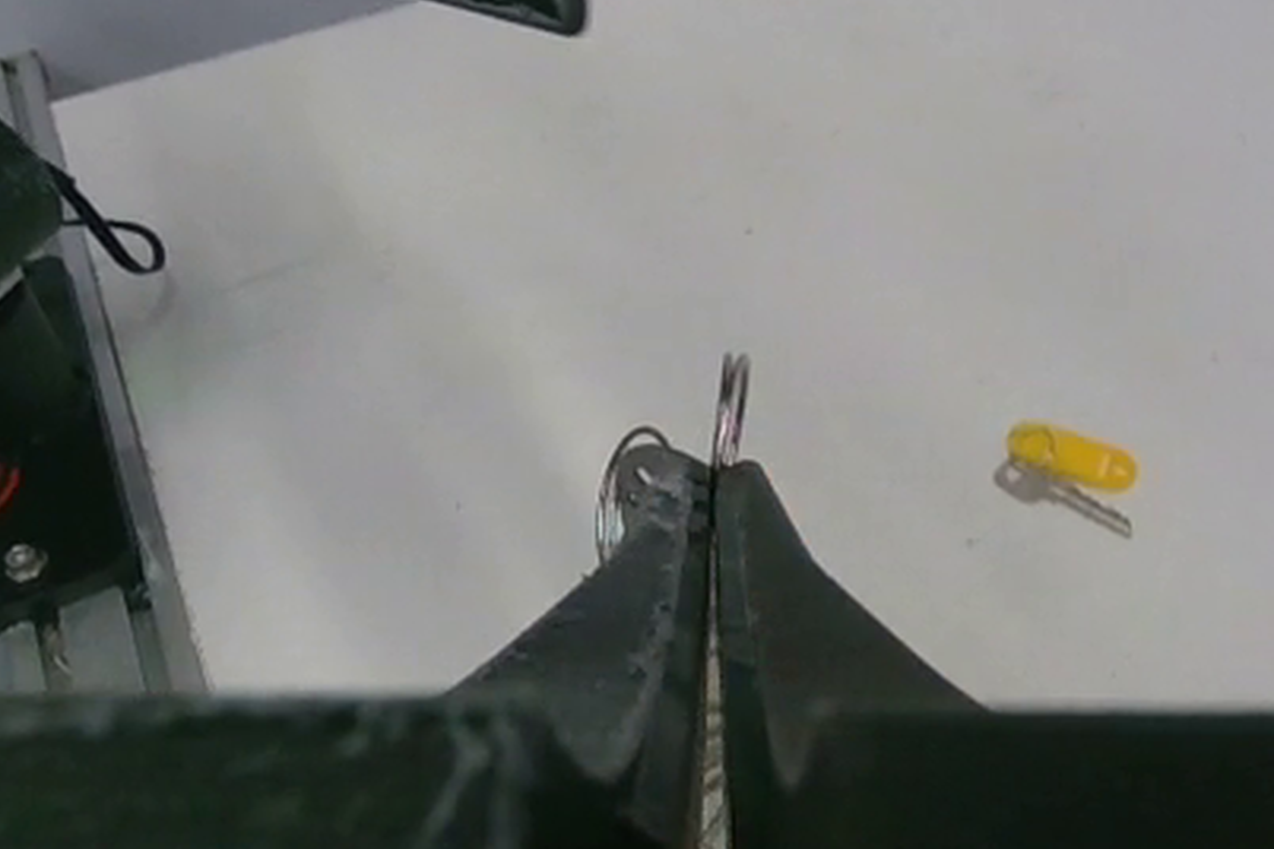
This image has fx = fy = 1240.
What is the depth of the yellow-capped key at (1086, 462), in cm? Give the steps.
True size ≈ 4.9 cm
Edge pixels: (1008, 437), (1135, 479)
Apparent size = √((1135 - 1008)² + (479 - 437)²) = 134 px
Distance from the camera = focal length × true size / apparent size = 1240 × 4.9 / 134 = 45.3 cm
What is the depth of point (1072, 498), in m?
0.453
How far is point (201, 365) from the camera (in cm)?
51.4
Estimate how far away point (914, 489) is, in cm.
45.9
